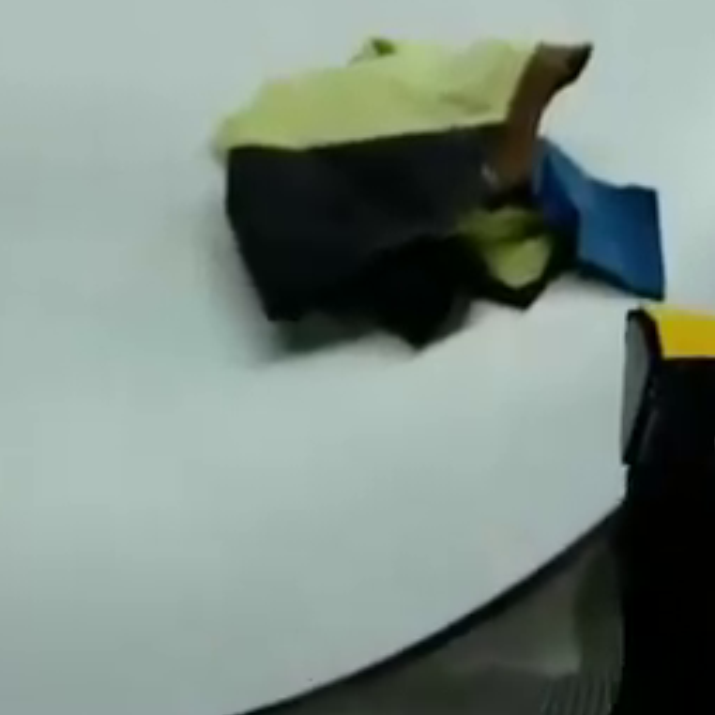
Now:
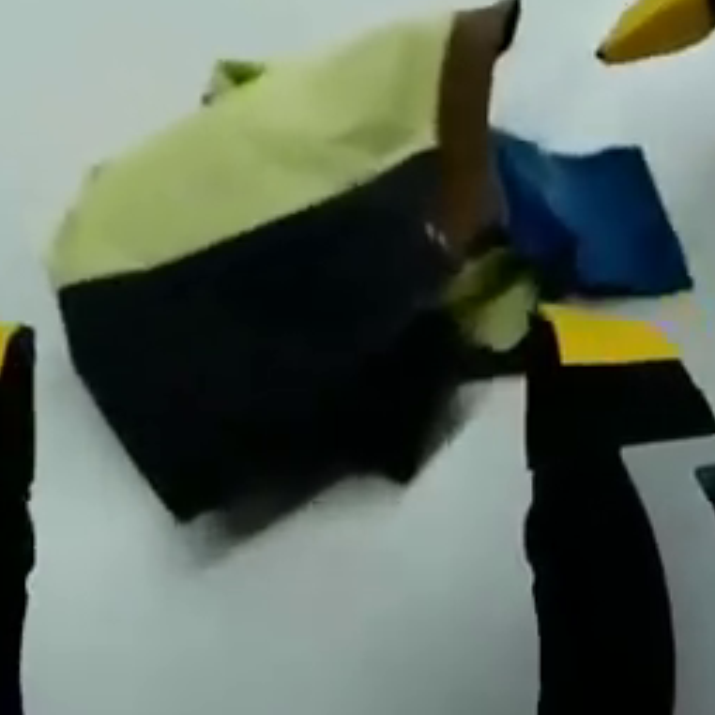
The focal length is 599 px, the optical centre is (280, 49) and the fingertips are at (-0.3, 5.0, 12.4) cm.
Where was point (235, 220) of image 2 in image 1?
[365, 130]
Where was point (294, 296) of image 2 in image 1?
[390, 185]
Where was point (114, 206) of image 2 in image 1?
[283, 104]
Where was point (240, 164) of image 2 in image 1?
[377, 96]
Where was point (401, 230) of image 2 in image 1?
[468, 164]
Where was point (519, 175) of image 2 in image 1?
[556, 172]
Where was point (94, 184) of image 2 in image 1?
[268, 88]
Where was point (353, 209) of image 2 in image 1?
[444, 142]
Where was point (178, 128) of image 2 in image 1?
[335, 69]
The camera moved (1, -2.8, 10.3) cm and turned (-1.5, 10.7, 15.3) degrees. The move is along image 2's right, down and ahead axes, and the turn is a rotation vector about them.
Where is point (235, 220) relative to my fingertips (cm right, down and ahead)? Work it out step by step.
Same point in image 1: (365, 130)
Lens distortion: small
Without the rotation = (365, 130) rotated by (1.5, -10.7, -15.3) degrees = (270, 103)
Parallax in y = 103 - 220 = -117 px
Pixels from centre = 103 - 49 = 54 px
Depth = (focal length * move down - pixels from centre * move ahead) / parallax = (599 * (-2.8) - 54 * 10.3) / (-117) = (-1677.2 - 556.2) / (-117) = -2233.4 / (-117) = 19.1 cm
Right of the camera: about -1.5 cm
Down from the camera: about 5.6 cm
Offset = (right, down, depth) - fingertips = (-1.5, 5.6, 19.1) - (-0.3, 5.0, 12.4) = (-1.2, 0.6, 6.7) cm
Would closing now pinch that exact spot? no
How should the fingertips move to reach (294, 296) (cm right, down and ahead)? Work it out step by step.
Same point in image 1: (390, 185)
Lens distortion: too large to triangulate
Estimated depth: about 16.7 cm
Right of the camera: about 0.4 cm
Down from the camera: about 7.3 cm
Offset = (right, down, depth) - fingertips = (0.4, 7.3, 16.7) - (-0.3, 5.0, 12.4) = (0.7, 2.3, 4.3) cm
Would closing now pinch that exact spot? no
